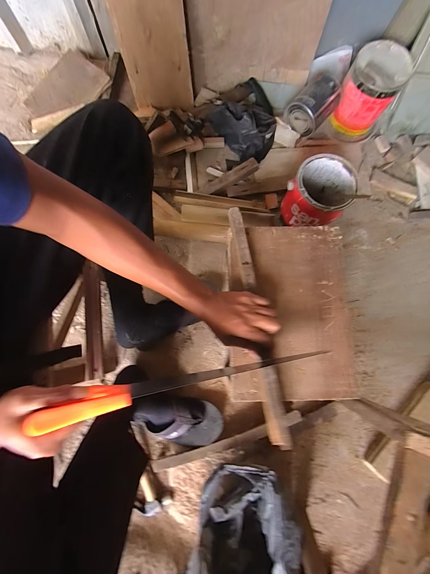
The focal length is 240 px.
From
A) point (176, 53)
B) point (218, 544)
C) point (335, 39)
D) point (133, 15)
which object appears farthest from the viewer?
point (335, 39)

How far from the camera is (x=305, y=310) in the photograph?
45.4 cm

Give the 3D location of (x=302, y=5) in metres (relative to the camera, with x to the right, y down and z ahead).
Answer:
(0.219, -0.701, 0.608)

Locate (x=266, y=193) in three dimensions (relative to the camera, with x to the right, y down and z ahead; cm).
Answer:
(15.2, -27.4, 71.2)

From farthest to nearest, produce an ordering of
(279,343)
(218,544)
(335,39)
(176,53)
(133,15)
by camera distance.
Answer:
(335,39) → (176,53) → (133,15) → (218,544) → (279,343)

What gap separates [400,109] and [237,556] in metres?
1.240

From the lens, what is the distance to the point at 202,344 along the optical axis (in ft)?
2.117

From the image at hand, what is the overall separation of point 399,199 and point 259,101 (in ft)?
1.737

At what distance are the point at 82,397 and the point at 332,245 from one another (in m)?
0.481

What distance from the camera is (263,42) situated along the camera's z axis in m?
0.678

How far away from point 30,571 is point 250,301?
506 mm

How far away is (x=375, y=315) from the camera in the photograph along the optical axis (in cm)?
67.8

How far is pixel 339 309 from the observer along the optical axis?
45.6cm

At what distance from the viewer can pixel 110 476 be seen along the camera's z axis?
18.84 inches

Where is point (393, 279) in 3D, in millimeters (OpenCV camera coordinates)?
(516, -22, 702)

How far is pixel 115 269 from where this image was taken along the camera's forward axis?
0.345 meters

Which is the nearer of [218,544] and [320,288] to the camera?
[320,288]

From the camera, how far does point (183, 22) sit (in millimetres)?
598

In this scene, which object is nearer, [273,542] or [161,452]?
[273,542]

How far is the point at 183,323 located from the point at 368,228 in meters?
0.607

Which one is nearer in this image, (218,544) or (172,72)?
(218,544)

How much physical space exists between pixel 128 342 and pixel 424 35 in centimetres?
110.6

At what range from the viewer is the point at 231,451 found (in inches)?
22.88
